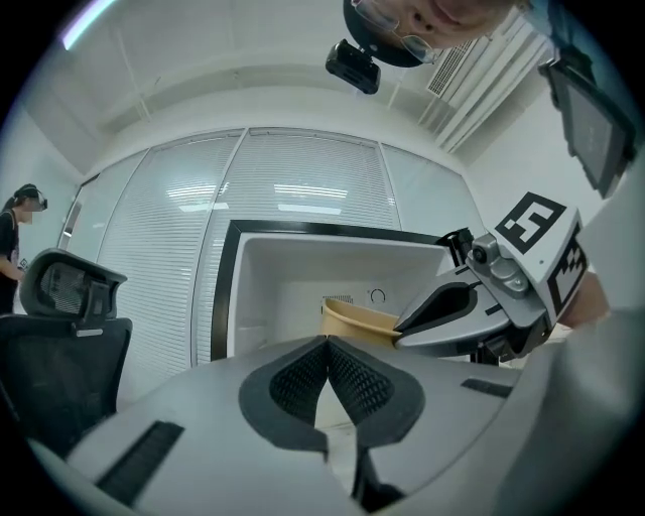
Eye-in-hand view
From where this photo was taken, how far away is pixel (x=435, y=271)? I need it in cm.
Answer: I'd say 28.3 cm.
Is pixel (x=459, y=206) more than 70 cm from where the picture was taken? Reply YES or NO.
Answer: YES
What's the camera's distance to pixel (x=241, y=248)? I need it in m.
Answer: Roughly 0.188 m.
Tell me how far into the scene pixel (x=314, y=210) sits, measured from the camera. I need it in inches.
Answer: Roughly 30.2 in from the viewpoint.
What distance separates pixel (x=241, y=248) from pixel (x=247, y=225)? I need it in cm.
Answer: approx 3.6 cm
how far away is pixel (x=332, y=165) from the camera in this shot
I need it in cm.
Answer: About 87.6 cm from the camera.
